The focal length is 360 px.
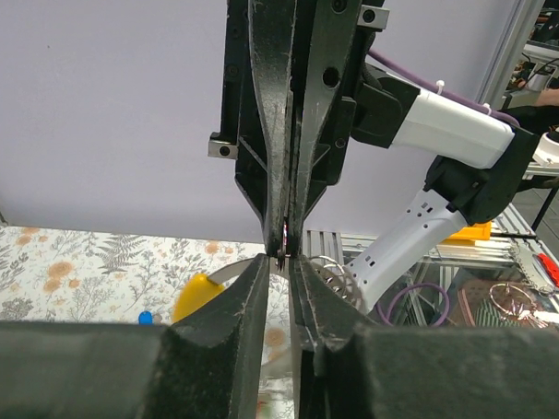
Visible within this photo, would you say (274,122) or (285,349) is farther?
(285,349)

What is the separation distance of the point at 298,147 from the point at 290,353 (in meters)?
0.514

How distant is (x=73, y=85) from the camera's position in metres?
0.667

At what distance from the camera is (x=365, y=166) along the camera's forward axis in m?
0.742

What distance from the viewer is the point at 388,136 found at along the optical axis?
0.301 m

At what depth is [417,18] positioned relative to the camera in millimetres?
573

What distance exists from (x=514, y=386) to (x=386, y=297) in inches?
28.56

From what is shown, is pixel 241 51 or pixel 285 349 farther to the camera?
pixel 285 349

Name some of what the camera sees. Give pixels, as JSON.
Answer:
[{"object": "yellow key", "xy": [198, 296]}]

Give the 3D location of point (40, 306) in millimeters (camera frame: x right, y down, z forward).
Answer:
(-431, 175, 641)

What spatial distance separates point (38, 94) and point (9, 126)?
0.108 meters

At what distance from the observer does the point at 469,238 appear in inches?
32.85

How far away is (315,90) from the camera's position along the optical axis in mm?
155

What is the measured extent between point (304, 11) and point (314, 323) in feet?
0.453

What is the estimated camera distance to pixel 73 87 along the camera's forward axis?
0.668 m

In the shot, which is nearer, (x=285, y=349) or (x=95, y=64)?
(x=285, y=349)

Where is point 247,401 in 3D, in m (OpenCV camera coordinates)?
(-0.006, 0.037, 0.068)

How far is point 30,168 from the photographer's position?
0.775 m
